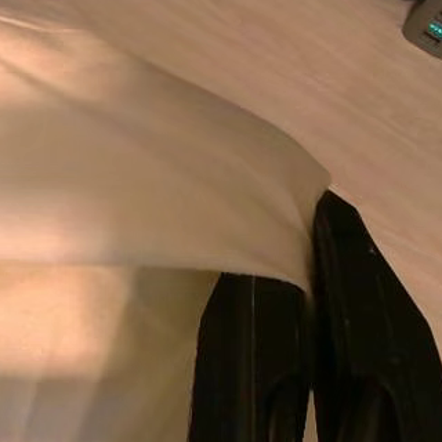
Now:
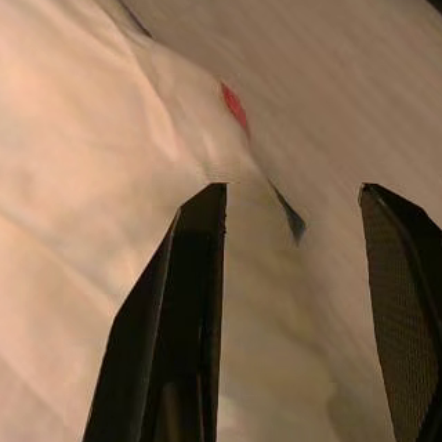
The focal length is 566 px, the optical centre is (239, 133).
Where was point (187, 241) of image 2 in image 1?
on the gripper
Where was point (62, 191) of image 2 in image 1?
out of view
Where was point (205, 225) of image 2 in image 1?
on the gripper
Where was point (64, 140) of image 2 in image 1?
out of view
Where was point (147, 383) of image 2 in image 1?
on the gripper
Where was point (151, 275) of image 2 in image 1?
on the gripper
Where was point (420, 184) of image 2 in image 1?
[292, 90]
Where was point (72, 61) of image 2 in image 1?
out of view
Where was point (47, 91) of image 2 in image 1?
out of view
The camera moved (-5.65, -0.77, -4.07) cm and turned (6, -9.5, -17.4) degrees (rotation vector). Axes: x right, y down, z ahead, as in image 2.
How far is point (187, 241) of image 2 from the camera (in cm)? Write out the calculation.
Match in image 1: it moves with the camera, so can't triangulate
Depth by eye ≈ 8.5 cm
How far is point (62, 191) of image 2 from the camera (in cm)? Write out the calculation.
Match in image 1: out of view, so can't triangulate
Depth by eye ≈ 22.5 cm
